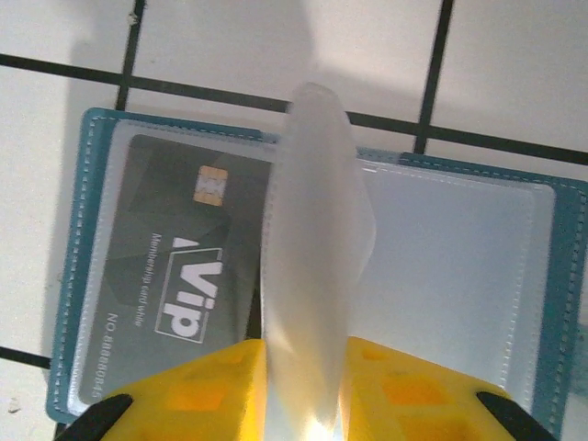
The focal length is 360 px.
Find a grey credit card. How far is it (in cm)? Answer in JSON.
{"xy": [178, 280], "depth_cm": 11.0}
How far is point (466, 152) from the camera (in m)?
0.113
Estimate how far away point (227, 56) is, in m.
0.119
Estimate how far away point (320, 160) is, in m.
0.106
